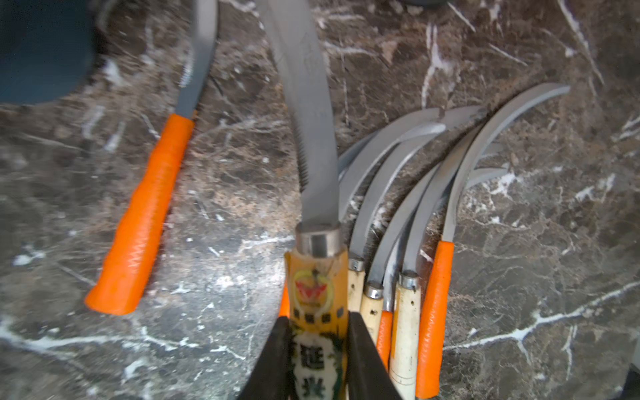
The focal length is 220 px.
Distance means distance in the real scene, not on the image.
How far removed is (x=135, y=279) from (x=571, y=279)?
16.14 inches

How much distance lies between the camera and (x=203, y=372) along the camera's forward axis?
202 millimetres

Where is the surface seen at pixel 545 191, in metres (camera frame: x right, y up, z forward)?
(0.216, 0.006, 0.214)

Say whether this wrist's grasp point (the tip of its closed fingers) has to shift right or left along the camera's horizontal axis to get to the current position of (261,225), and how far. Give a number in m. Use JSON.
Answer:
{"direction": "left", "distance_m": 0.048}

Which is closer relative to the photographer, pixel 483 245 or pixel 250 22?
pixel 250 22

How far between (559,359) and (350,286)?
0.280 meters

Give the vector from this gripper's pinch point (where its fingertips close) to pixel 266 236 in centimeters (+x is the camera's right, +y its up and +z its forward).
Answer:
(-4.5, 2.1, 9.2)

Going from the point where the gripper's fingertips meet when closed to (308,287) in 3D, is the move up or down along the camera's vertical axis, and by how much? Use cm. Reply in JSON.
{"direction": "up", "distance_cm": 2.5}

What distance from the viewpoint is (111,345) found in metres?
0.188

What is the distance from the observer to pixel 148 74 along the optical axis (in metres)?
0.156

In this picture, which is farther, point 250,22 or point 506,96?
point 506,96

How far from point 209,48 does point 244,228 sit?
12.5 centimetres

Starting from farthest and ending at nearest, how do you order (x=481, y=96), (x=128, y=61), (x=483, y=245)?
(x=483, y=245)
(x=481, y=96)
(x=128, y=61)

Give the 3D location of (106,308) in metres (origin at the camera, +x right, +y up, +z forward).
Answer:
(-0.155, -0.074, 0.163)

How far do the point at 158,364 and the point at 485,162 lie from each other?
13.16 inches

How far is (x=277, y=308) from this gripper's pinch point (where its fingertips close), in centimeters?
11.9

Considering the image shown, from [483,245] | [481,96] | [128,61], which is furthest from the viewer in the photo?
[483,245]

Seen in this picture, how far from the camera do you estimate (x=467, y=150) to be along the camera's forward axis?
19.0 centimetres

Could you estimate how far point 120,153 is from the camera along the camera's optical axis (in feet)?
0.536

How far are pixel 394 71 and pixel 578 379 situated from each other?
39.3 centimetres

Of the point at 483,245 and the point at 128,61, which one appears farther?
the point at 483,245

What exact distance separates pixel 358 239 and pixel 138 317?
0.636 ft

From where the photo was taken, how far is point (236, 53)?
0.529 feet

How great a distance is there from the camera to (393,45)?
0.570 feet

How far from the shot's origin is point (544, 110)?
0.199m

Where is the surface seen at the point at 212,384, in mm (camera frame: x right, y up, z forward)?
(-99, -160, 206)

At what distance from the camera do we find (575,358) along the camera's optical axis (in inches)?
10.12
